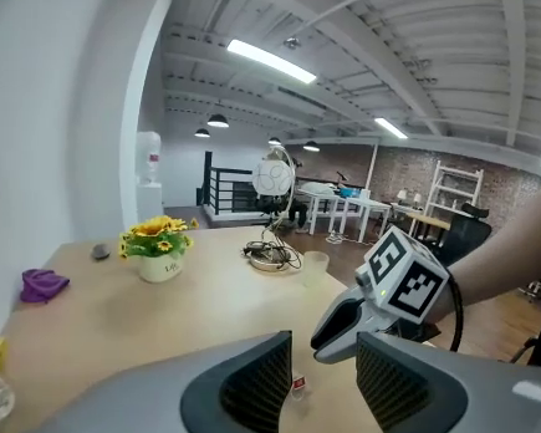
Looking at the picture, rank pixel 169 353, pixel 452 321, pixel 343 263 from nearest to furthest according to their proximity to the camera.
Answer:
pixel 169 353 → pixel 452 321 → pixel 343 263

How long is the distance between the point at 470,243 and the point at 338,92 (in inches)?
153.24

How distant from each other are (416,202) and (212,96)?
5.642 metres

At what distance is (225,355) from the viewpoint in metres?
0.079

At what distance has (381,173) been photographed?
15.419ft

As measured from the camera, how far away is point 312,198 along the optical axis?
374.6cm

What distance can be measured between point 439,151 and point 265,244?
5.056 meters

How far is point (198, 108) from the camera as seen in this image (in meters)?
5.252

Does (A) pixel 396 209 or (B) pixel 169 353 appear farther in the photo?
(A) pixel 396 209

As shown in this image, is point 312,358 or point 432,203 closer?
point 312,358

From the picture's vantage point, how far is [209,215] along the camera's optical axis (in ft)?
12.616

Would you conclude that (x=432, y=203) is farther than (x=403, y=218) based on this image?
No

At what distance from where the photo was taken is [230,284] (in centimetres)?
53.9

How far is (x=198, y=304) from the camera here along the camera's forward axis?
1.458 ft

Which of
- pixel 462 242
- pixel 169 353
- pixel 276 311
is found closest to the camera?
pixel 169 353

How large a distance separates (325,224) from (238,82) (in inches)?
152.40

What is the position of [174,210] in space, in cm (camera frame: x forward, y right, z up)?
(421.3, -213.8, 16.0)

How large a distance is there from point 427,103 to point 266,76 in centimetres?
297.6

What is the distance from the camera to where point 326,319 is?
234 millimetres

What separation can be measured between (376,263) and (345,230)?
13.108 feet

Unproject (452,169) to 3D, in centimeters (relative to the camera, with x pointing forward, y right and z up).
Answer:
(296.7, 391.9, 124.6)

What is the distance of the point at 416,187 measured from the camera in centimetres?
384.3

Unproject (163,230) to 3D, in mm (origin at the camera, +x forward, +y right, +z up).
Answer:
(494, -286, -31)
